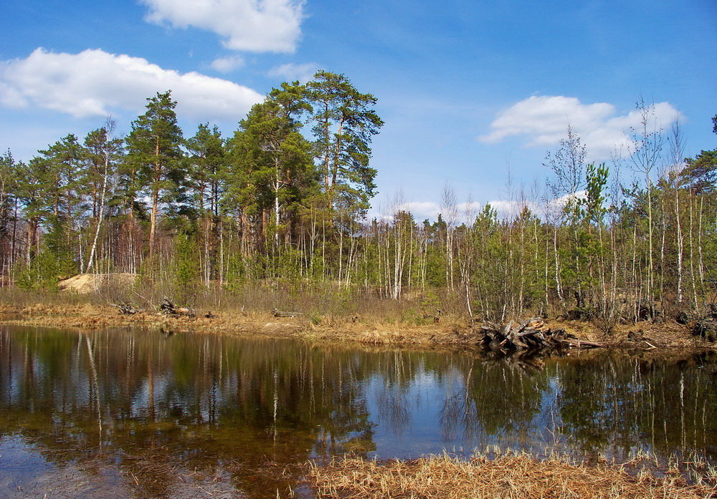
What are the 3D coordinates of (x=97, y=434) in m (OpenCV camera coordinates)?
(-4.50, 3.18, 8.16)

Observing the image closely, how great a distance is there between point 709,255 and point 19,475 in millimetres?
23275

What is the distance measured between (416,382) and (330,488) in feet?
23.9

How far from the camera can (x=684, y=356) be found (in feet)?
56.0

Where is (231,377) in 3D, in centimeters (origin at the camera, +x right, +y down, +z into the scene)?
(-358, 361, 1334)

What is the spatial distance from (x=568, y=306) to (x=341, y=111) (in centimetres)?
2015

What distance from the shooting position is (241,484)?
6176 millimetres

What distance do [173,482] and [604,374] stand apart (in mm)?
12658

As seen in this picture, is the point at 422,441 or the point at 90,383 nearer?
the point at 422,441

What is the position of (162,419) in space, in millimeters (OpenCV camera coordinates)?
(-3759, 3271, 9086)

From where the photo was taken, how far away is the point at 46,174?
4597cm

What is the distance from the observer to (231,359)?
16328mm

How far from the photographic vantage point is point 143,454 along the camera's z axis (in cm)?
719

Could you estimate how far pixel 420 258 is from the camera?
1320 inches

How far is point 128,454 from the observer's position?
23.7 feet

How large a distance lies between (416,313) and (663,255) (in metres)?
11.2

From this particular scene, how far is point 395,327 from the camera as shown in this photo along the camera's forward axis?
71.4 feet

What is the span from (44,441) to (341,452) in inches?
193

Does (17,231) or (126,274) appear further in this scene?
(17,231)

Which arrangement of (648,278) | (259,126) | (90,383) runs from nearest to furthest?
(90,383), (648,278), (259,126)

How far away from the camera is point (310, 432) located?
850 centimetres

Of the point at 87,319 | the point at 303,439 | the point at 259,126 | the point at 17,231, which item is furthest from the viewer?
the point at 17,231

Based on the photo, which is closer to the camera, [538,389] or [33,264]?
[538,389]
